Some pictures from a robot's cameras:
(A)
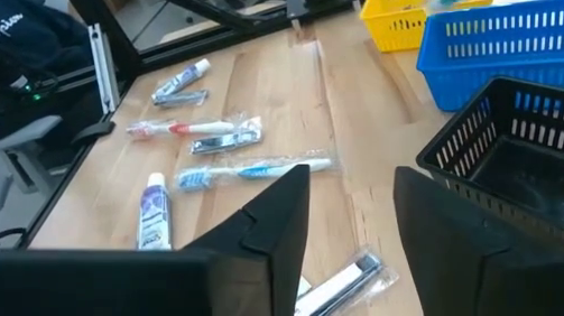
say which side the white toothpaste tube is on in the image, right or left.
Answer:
left
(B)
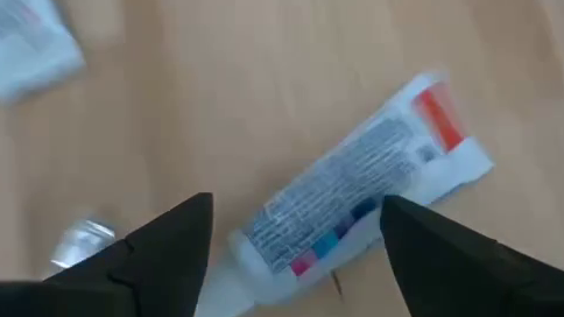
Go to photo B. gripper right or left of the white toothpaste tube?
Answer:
left
